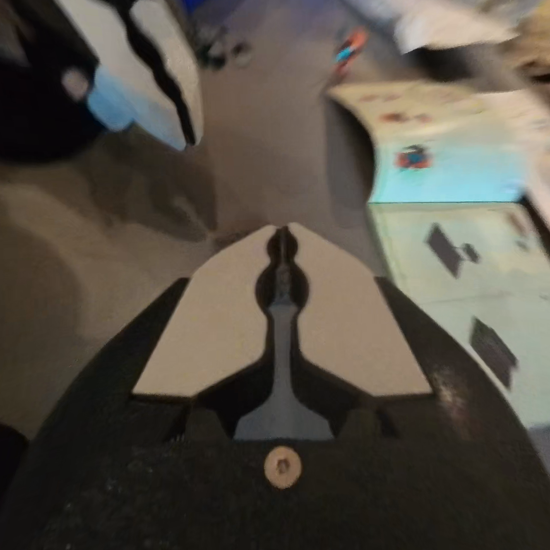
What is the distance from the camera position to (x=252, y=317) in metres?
0.083

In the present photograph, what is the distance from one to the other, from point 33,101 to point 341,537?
0.341 m

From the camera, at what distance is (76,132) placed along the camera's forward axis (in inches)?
9.92

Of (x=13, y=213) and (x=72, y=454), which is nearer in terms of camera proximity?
(x=72, y=454)

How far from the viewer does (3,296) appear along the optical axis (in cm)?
20.4

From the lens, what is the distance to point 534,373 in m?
0.249

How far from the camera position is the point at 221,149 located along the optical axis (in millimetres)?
286

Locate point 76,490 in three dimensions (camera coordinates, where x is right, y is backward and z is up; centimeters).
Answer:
(-3.2, -5.4, -3.4)

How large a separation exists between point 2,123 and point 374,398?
31.9cm

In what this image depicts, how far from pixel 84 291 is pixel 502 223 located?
0.377 meters

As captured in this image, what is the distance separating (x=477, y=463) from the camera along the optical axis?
56mm

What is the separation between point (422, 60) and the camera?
42.4 cm

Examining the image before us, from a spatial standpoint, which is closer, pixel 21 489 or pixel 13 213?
pixel 21 489

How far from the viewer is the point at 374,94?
325 millimetres

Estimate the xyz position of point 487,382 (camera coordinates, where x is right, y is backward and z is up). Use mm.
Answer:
(45, -67, -22)

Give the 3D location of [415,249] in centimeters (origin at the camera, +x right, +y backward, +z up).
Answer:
(12.5, -27.5, 2.4)

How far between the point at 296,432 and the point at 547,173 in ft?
1.366

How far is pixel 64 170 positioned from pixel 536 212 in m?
0.467

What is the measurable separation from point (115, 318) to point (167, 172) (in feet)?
0.422

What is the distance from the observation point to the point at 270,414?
0.205 m
